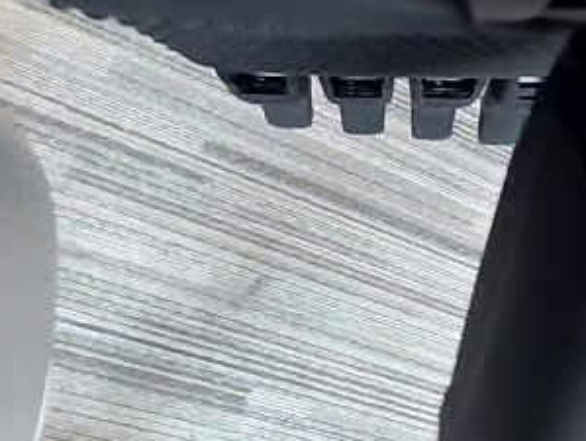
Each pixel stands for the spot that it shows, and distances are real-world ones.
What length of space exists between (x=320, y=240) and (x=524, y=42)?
524mm

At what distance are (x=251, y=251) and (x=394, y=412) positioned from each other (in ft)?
0.707

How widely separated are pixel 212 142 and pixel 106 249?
131 mm

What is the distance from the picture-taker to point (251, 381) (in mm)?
569

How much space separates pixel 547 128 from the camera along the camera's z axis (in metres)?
0.054

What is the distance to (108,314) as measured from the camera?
0.556m

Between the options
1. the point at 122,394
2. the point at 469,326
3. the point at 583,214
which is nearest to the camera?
the point at 583,214

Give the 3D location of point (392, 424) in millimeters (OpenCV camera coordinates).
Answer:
(100, 205, 585)

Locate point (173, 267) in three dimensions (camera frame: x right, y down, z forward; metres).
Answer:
(-0.104, 0.042, 0.564)

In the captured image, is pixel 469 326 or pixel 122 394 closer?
pixel 469 326

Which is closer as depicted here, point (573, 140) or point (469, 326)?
point (573, 140)

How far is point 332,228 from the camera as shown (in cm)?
58.4

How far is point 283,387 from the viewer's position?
22.54 inches

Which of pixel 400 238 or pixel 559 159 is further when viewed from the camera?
pixel 400 238

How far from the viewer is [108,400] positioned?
553mm

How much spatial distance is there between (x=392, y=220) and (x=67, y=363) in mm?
314

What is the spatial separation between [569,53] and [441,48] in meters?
0.017

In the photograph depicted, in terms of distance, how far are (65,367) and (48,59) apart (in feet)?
0.868

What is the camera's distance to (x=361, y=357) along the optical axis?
1.914 feet

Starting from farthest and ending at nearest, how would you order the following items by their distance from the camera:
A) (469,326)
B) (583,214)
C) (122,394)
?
(122,394), (469,326), (583,214)

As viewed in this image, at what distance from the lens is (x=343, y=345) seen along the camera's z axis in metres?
0.581

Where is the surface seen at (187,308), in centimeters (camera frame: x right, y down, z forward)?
(-9.2, 8.0, 56.4)

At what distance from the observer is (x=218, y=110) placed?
1.888ft
